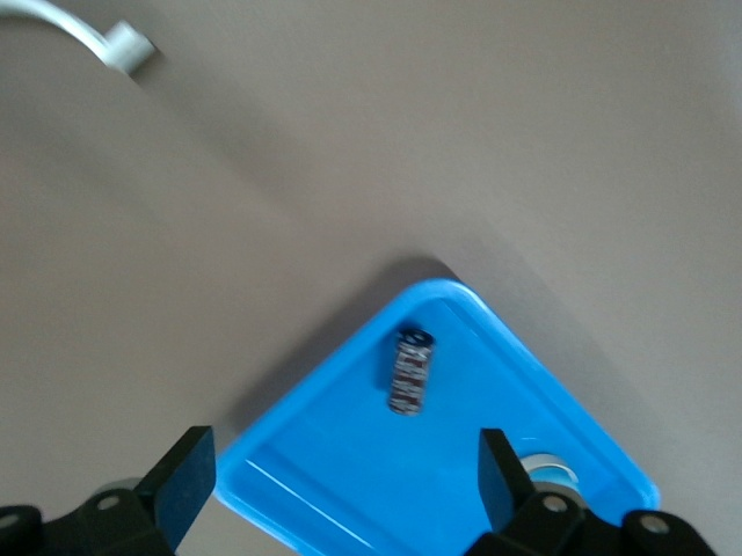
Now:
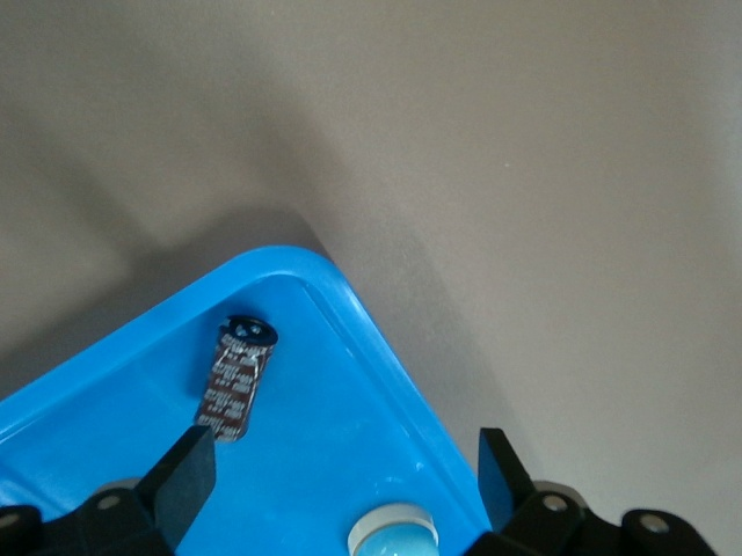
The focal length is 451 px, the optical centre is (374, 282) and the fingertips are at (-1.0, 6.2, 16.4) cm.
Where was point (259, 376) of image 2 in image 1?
[427, 368]
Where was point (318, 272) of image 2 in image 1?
[454, 292]
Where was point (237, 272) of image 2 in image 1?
[401, 303]
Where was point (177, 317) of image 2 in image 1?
[368, 339]
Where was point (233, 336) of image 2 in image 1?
[406, 343]
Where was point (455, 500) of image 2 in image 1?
[585, 449]
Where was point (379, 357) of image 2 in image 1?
[508, 343]
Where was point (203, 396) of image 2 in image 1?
[392, 385]
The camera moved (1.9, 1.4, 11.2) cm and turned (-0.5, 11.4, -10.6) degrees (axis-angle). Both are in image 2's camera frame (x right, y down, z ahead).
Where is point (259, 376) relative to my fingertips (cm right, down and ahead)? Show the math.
In image 1: (427, 368)
Lens distortion: small
Without the rotation = (427, 368) rotated by (0.5, -11.4, 10.6) degrees = (321, 364)
Disparity in x = 321 - 259 = 62 px
Pixels from centre = 321 - 374 = -53 px
Depth = (focal length · move right - pixels from centre · move ahead) / disparity = (451 · 1.9 - (-53) · 11.2) / 62 = (856.9 - (-593.6)) / 62 = 1450.5 / 62 = 23.4 cm
Right of the camera = (x - centre x) · depth / focal length = (259 - 374) · 23.4 / 451 = -6.0 cm
Down from the camera = (y - centre y) · depth / focal length = (376 - 282) · 23.4 / 451 = 4.9 cm
From the fingertips = (right, down, depth) - fingertips = (-6.0, 4.9, 23.4) - (-1.0, 6.2, 16.4) = (-5.0, -1.3, 7.0) cm
Between the fingers? no
